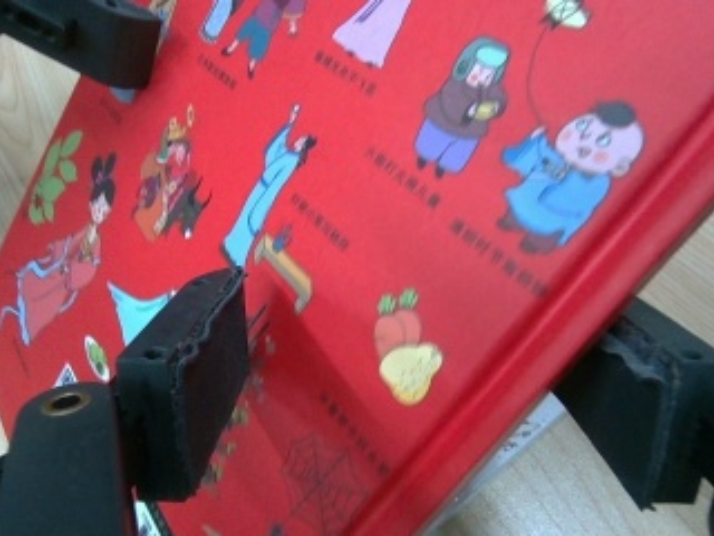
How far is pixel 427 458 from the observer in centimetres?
8.7

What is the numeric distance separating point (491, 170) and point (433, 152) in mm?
12

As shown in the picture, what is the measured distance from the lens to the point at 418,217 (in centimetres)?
8.3

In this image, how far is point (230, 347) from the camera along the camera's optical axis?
0.273ft

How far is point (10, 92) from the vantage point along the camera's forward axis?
0.300 m

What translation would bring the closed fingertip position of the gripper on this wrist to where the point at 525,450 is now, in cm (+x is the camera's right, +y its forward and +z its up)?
(4.6, 4.3, -5.2)

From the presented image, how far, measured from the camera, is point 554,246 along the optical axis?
80 millimetres

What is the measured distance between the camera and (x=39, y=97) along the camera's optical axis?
0.294 m

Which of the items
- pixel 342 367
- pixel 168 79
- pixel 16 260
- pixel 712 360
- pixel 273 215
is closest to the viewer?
pixel 712 360

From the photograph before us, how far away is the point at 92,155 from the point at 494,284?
0.143m

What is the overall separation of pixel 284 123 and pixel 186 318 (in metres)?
0.059

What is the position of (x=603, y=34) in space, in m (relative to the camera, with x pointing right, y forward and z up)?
(0.035, 0.067, 0.033)

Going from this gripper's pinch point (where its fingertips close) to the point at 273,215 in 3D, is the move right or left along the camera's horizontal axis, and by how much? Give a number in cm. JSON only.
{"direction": "left", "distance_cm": 2.8}

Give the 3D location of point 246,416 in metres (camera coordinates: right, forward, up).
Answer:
(-0.022, 0.096, -0.029)

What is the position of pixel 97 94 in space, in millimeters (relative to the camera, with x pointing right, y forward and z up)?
(-89, 165, 59)

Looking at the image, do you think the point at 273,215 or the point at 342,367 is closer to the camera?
the point at 342,367

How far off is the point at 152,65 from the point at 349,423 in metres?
0.121

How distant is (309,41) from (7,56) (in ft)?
1.052

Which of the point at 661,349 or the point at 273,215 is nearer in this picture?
the point at 661,349

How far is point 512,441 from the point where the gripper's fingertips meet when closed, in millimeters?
79

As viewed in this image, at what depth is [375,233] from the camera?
85 mm

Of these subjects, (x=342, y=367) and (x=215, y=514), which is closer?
(x=342, y=367)

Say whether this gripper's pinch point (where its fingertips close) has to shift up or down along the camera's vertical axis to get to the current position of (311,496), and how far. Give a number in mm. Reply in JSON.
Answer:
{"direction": "down", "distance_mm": 39}

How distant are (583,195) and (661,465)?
4.1 centimetres

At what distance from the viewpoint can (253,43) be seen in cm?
12.4

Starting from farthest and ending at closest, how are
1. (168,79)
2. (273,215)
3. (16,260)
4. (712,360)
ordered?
(16,260) > (168,79) > (273,215) > (712,360)

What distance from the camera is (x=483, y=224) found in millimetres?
87
